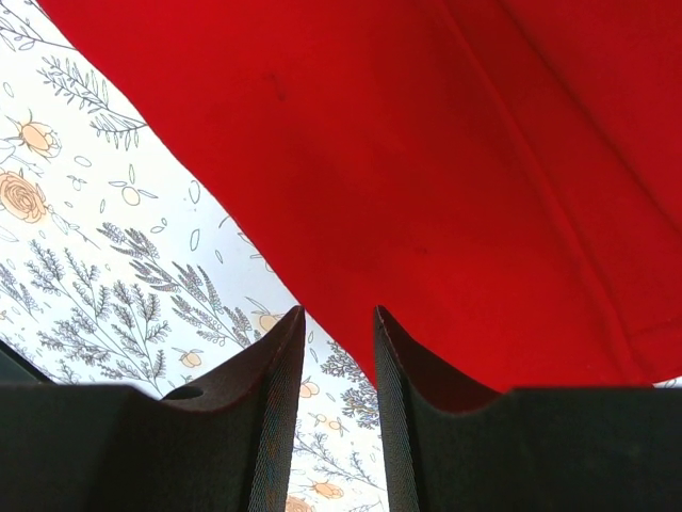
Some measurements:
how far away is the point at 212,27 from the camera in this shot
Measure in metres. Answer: 0.146 metres
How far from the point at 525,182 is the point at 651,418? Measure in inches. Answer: 5.2 inches
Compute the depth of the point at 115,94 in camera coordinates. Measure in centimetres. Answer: 16.9 centimetres
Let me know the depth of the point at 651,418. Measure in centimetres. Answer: 3.3 centimetres
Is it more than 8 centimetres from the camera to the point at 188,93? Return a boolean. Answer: true
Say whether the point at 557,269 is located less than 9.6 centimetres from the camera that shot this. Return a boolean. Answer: false
